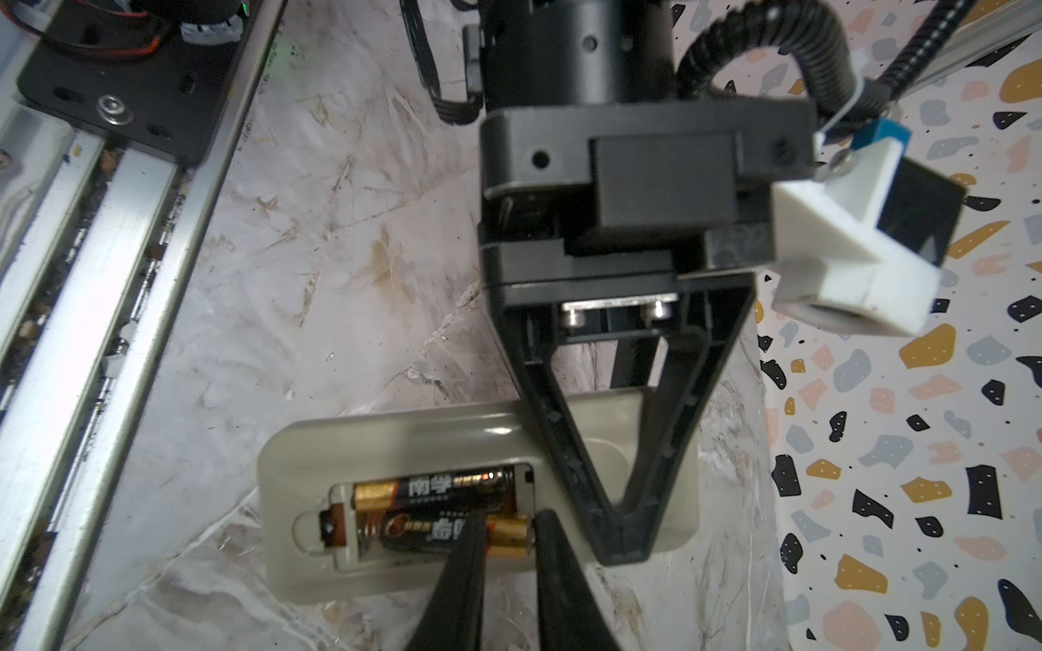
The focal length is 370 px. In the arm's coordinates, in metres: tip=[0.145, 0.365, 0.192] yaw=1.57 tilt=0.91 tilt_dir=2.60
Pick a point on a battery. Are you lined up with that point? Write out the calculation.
Battery: pixel (468, 489)
Spot straight below the gripper: (493, 525)
Error right in the image ≈ -0.004 m
Error up in the image ≈ 0.008 m
Image right, in the arm's axes = (cos(yaw), sin(yaw)) = (cos(1.57), sin(1.57)) = (0.001, 1.000)
Image up, in the arm's axes = (-sin(yaw), cos(yaw)) = (-1.000, 0.001)
Move = error right · image right + error up · image up = -0.004 · (0.001, 1.000) + 0.008 · (-1.000, 0.001) = (-0.008, -0.004) m
Target = tip + move = (0.145, 0.365) + (-0.008, -0.004) = (0.137, 0.361) m
Length of the move = √((-0.008)² + (-0.004)²) = 0.009 m
Lined up (within 0.02 m)? 0.009 < 0.02, so yes
